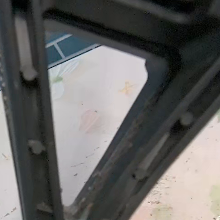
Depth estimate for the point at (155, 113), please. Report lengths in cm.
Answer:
Close to 8.1 centimeters.
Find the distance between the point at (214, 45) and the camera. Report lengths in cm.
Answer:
The depth is 7.5 centimeters.
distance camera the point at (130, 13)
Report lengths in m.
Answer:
0.074 meters, roughly.
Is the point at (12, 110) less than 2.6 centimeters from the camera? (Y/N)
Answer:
N.
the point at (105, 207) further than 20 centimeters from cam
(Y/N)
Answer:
N.
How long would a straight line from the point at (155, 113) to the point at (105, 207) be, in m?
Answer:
They're about 0.025 meters apart.
